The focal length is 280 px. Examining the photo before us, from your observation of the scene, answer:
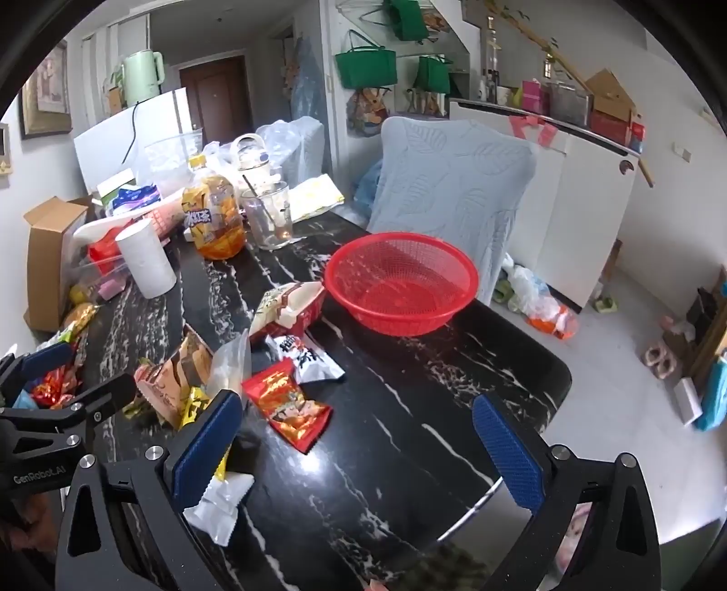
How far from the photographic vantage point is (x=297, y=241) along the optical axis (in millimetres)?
504

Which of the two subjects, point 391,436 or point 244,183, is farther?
point 244,183

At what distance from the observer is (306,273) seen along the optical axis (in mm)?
425

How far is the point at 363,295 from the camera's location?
37.5cm

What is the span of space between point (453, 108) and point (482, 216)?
1.336 metres

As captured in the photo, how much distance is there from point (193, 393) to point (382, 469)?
18.6 cm

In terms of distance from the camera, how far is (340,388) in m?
0.275

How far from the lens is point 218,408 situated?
91 mm

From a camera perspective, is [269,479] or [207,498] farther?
[269,479]

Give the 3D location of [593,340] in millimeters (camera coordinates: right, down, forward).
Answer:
(1332, 167, 1159)

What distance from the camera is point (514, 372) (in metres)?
0.272

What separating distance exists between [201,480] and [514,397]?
282 mm

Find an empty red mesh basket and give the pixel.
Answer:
[400,282]

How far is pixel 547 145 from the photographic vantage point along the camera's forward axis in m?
0.993

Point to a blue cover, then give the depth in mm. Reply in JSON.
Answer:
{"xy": [455, 191], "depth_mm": 585}

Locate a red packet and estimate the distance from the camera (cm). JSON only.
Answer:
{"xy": [289, 407], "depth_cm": 23.3}

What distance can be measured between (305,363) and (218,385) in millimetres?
89

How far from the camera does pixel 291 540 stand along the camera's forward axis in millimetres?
165

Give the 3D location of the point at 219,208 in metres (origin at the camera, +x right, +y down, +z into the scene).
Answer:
(-0.234, -0.173, 0.410)

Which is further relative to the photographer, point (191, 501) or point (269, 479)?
point (269, 479)
